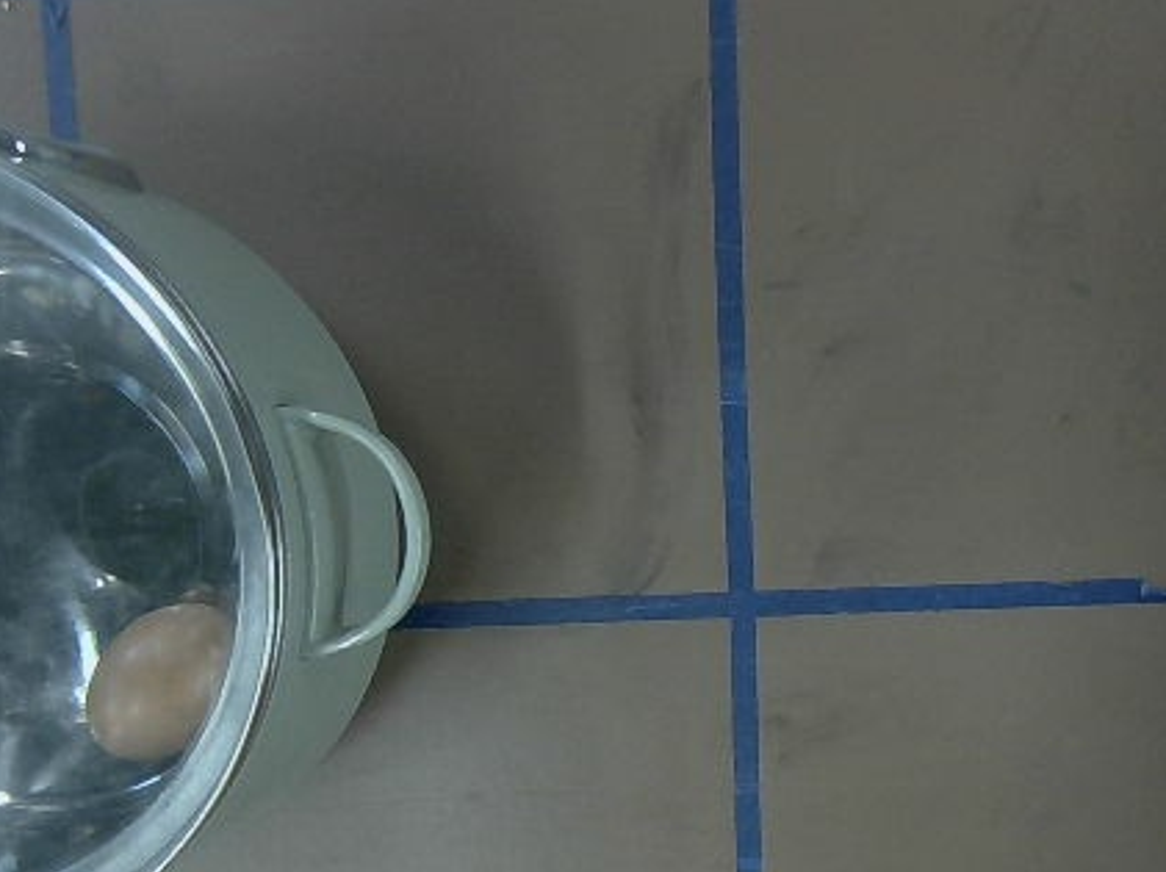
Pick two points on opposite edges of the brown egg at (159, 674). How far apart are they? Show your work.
Physical span ~ 5.5 cm
Opposite edges: (119, 754), (195, 603)
Span in pixels = sqrt((195 - 119)**2 + (754 - 603)**2) = 169 px
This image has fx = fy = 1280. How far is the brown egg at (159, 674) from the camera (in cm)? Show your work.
Depth = focal length * physical span / span in pixels = 1280 * 5.5 / 169 = 41.7 cm
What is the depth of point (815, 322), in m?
0.479
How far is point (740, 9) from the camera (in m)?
0.464
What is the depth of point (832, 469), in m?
0.486
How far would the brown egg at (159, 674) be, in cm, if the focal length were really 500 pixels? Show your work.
Depth = focal length * physical span / span in pixels = 500 * 5.5 / 169 = 16.3 cm
